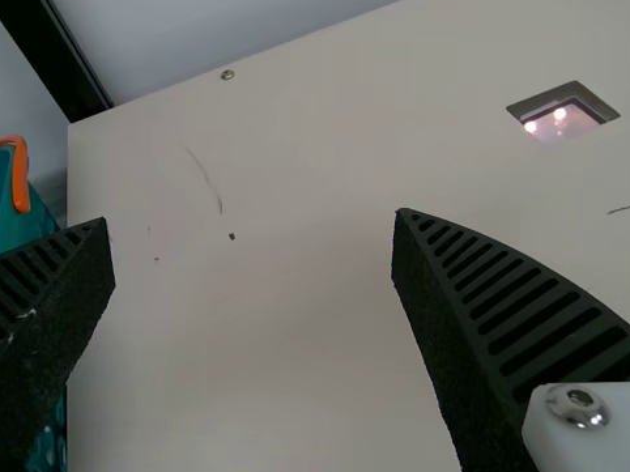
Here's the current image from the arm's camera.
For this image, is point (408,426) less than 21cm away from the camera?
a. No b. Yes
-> a
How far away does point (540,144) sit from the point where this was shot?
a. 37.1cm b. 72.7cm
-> a
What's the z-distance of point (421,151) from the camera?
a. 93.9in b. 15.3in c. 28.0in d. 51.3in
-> b
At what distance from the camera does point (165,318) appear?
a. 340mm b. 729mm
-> a
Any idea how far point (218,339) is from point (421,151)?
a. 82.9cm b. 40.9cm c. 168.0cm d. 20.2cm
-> d
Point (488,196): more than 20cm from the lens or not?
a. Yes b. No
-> a
